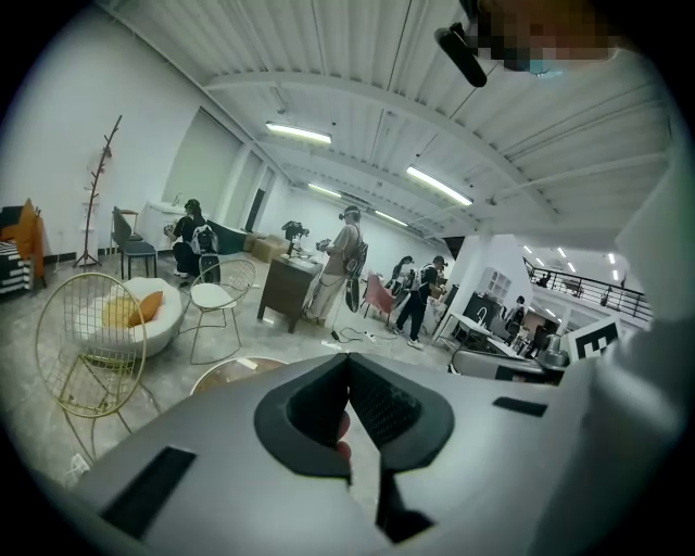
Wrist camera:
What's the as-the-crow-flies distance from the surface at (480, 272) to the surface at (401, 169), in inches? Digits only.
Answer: 105.0
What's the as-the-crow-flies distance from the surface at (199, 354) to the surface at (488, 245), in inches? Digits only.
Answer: 187.9
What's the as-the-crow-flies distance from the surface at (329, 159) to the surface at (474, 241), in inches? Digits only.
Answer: 154.7
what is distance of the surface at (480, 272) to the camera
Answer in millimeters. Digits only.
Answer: 2922
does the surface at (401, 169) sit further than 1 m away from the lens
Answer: yes
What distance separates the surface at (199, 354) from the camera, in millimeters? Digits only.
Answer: 955
